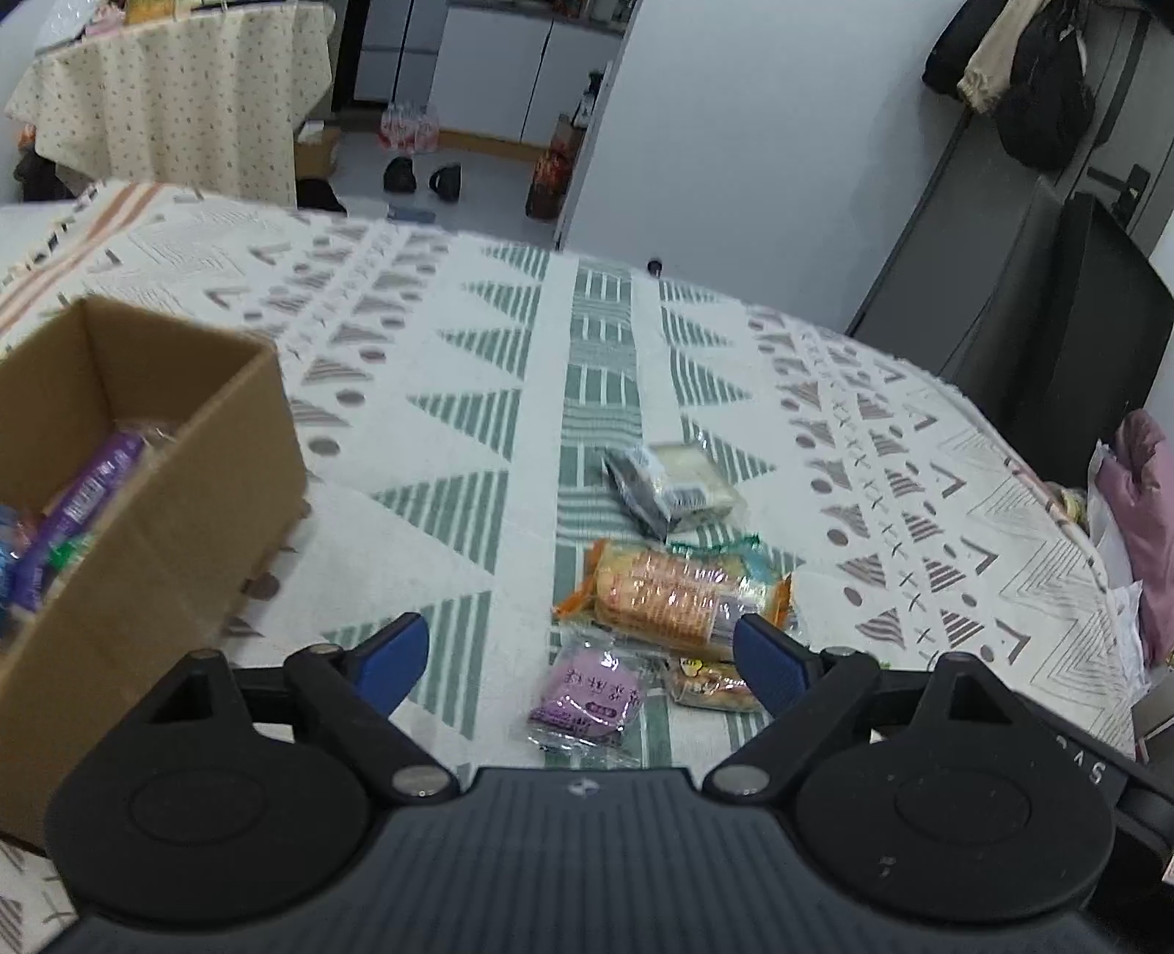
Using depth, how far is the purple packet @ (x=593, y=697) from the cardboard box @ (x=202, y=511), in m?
0.161 m

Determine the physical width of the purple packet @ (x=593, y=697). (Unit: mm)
38 mm

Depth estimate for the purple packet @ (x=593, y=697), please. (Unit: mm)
205 mm

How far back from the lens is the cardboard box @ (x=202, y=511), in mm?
153 mm

